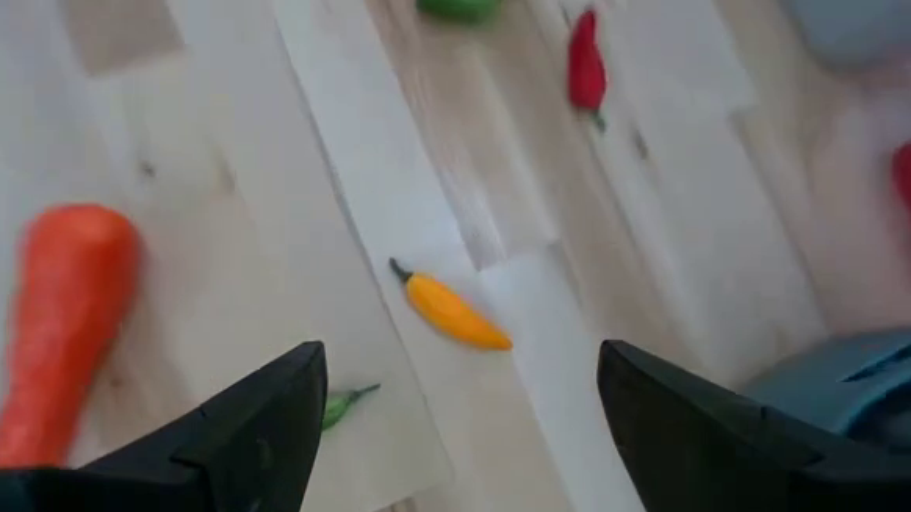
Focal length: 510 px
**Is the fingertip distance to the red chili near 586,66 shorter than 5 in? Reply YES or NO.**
NO

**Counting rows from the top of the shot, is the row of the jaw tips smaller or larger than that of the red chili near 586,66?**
larger

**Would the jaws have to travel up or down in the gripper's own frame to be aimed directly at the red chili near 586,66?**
up

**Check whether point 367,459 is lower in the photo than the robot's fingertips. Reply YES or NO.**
YES

